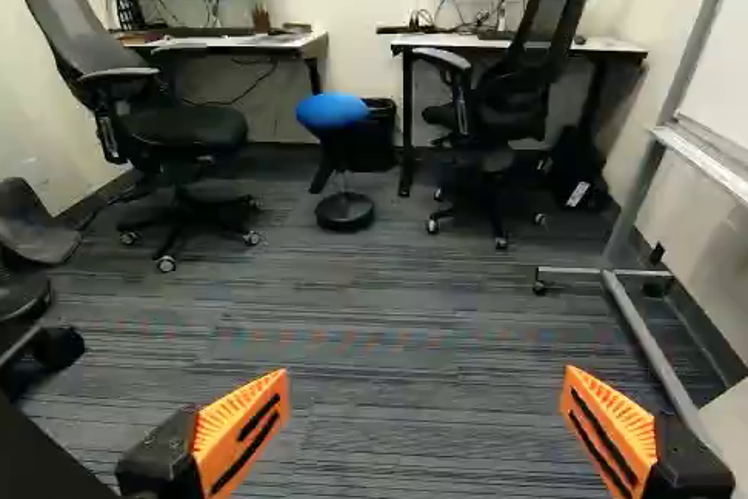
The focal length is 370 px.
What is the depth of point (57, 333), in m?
1.202
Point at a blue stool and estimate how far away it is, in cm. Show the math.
Position in the image: (333, 117)
Opposite edges: (331, 92), (339, 229)
Span in the image = sqrt((339 - 331)^2 + (229 - 92)^2) = 137 px
Actual span: about 61.5 cm
Distance = focal length * actual span / span in the image = 370 * 61.5 / 137 = 166.1 cm
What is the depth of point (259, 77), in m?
2.379
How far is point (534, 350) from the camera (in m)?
1.326
